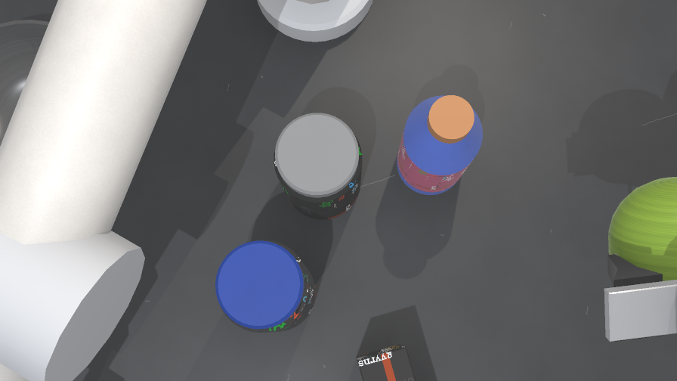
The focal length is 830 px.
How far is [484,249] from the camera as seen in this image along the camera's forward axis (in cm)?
69.1

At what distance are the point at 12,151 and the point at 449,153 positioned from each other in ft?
0.984

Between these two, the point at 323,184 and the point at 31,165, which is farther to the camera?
the point at 323,184

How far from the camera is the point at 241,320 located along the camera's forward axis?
0.539 meters

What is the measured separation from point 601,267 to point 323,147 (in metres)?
0.267

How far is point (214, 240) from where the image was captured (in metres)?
0.695

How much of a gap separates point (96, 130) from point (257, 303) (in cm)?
20.5

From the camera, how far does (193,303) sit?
0.687m

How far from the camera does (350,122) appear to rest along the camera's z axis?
710 mm

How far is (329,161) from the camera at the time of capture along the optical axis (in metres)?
0.580

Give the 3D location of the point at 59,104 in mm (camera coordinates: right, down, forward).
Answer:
(-123, -38, 367)

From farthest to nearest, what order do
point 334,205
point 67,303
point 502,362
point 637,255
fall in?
point 502,362
point 334,205
point 637,255
point 67,303

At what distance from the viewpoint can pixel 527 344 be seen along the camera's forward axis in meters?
0.678

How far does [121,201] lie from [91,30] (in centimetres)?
8.4

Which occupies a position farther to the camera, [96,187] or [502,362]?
[502,362]

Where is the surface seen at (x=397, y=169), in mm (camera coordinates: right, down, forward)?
(49, -17, 703)

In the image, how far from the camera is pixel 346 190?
0.596 meters

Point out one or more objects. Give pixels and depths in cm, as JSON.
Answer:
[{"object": "jar", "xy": [264, 287], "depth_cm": 54.2}, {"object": "bottle", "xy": [438, 144], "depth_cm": 57.0}]
